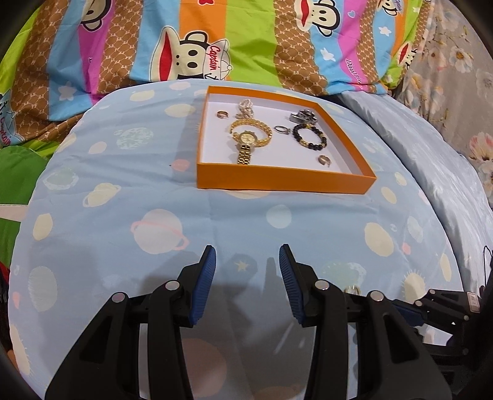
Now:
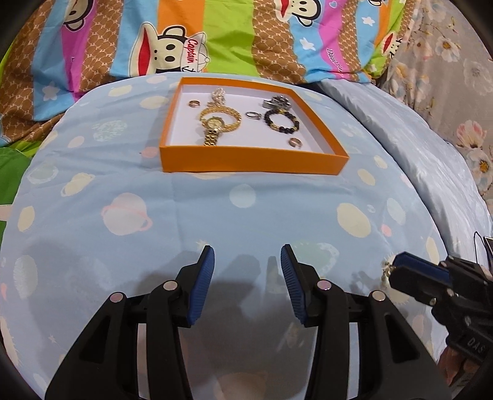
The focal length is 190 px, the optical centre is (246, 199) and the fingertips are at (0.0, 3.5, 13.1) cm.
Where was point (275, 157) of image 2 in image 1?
[309, 177]
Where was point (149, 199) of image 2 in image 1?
[184, 216]
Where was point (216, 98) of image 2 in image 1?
[244, 110]
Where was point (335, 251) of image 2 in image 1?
[362, 270]
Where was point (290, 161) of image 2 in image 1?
[323, 181]
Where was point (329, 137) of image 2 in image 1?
[355, 155]
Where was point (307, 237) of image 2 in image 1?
[338, 257]
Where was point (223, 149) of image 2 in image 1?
[260, 168]
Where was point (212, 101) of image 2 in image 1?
[240, 113]
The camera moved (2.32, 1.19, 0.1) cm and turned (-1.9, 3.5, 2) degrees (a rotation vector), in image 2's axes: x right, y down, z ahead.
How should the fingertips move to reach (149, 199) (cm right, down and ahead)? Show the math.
Match in image 1: (184, 216)
Lens distortion: too large to triangulate
Depth ≈ 15.2 cm
Right of the camera ≈ -8.6 cm
Down from the camera ≈ 0.0 cm
From the fingertips = (right, down, depth) - fingertips = (-8.6, 0.0, 15.2) - (0.0, 3.5, 13.1) = (-8.6, -3.5, 2.1) cm
Between the fingers? no
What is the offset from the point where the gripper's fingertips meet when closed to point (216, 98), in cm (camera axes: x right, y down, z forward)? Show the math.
Match in image 1: (244, 110)
Lens distortion: too large to triangulate
Depth ≈ 26.7 cm
Right of the camera ≈ -4.7 cm
Down from the camera ≈ -16.0 cm
From the fingertips = (right, down, depth) - fingertips = (-4.7, -16.0, 26.7) - (0.0, 3.5, 13.1) = (-4.7, -19.5, 13.6) cm
Between the fingers? no
